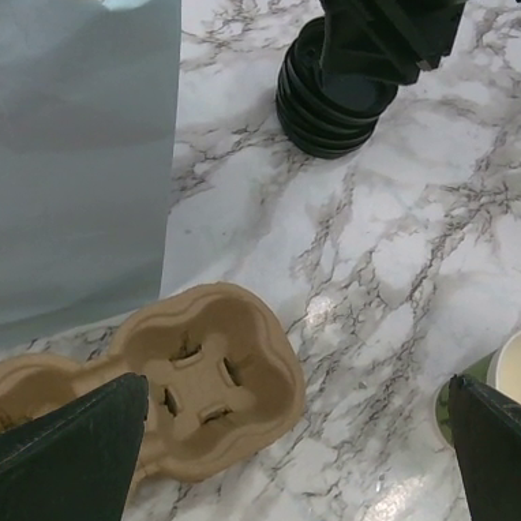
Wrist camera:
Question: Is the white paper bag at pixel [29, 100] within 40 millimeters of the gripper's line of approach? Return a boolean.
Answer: False

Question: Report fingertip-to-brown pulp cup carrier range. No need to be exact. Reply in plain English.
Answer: Approximately 219 millimeters.

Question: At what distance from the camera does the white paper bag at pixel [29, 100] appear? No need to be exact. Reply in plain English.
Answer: That's 164 millimeters.

